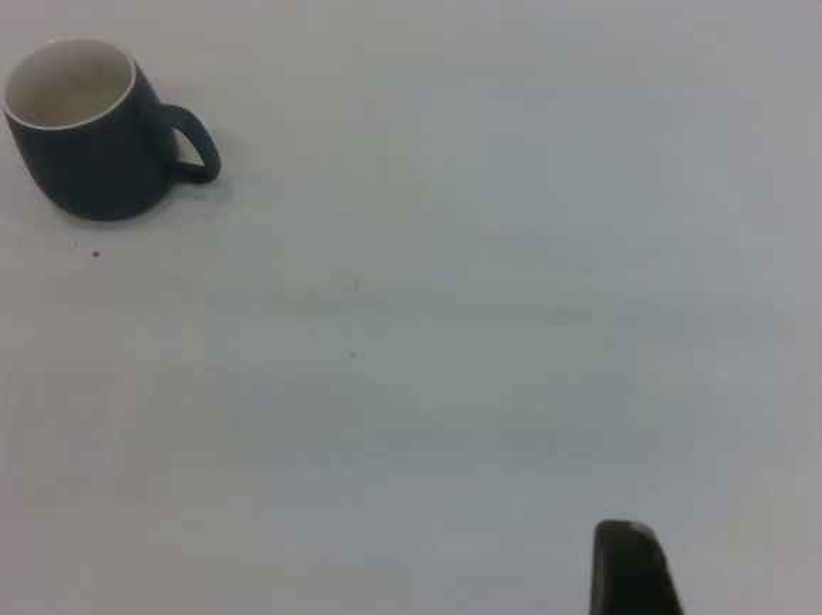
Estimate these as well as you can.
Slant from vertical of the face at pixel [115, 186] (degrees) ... 0
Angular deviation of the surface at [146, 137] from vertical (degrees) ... 2
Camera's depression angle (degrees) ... 57
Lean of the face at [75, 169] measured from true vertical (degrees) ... 3
